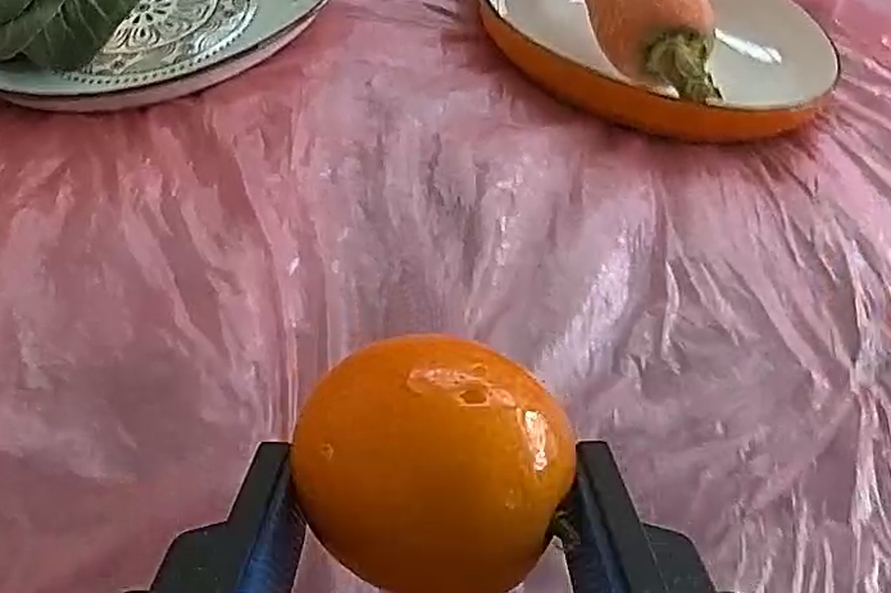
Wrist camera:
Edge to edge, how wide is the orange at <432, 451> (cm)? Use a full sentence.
To grasp the orange at <432, 451>, the gripper must open about 3.7 cm.
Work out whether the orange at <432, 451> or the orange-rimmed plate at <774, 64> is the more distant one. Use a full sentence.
In this photo, of the orange at <432, 451> and the orange-rimmed plate at <774, 64>, the more distant one is the orange-rimmed plate.
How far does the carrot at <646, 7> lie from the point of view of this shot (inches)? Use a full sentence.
The camera sees the carrot at <646, 7> at a depth of 11.3 in.
